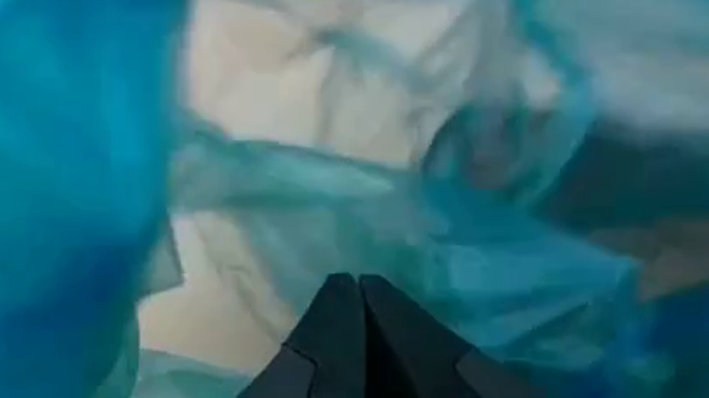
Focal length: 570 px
Depth comparison of the point at <386, 304> and the point at <353, 388>: the farther is the point at <386, 304>.
The picture puts the point at <390, 344> at a depth of 8 cm.
From where the picture was taken, the point at <401, 390> is about 7 cm away.
The distance of the point at <401, 390> from the point at <386, 304> is about 2 cm.
